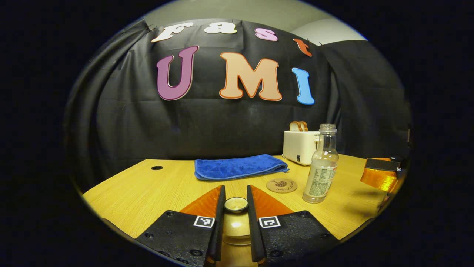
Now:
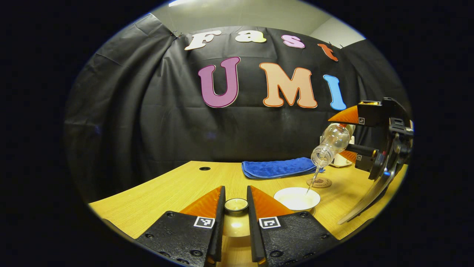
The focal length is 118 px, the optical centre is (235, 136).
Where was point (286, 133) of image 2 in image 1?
[245, 127]
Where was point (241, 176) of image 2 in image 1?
[192, 177]
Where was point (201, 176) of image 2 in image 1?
[151, 177]
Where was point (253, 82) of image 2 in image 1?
[212, 72]
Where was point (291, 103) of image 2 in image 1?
[251, 95]
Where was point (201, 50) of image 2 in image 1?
[166, 41]
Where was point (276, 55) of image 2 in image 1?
[243, 45]
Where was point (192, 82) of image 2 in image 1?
[150, 74]
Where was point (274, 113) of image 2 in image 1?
[232, 105]
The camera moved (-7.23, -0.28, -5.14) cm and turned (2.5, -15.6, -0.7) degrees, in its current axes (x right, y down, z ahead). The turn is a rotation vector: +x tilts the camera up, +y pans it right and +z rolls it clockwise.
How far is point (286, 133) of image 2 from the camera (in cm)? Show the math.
Same point in image 1: (245, 127)
Lens distortion: small
Without the rotation = (245, 127) rotated by (-2.5, 15.6, 0.7) degrees = (279, 132)
Parallax in x = 279 - 286 = -7 px, too small to triangulate
Estimated depth ≈ 59.5 cm
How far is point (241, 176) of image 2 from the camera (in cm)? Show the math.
Same point in image 1: (192, 177)
Lens distortion: too large to triangulate
Estimated depth ≈ 43.7 cm
